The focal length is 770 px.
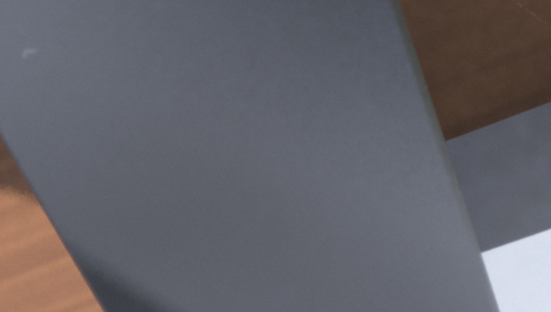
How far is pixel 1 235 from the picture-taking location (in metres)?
0.148

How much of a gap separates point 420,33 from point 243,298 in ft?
0.218

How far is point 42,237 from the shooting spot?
149 mm

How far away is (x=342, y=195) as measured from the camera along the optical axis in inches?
3.11

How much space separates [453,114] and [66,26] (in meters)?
0.085

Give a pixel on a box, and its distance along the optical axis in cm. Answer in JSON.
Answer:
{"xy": [220, 136], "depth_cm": 7.6}

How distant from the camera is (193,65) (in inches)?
2.85

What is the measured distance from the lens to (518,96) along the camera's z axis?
0.137 m

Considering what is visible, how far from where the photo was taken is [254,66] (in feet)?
0.238

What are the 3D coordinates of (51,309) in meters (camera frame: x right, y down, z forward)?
(-0.046, 0.032, 0.156)

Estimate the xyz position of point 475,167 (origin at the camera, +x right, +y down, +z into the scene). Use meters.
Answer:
(0.033, 0.002, 0.130)

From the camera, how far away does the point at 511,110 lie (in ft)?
0.455

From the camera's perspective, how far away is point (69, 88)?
7.3 centimetres
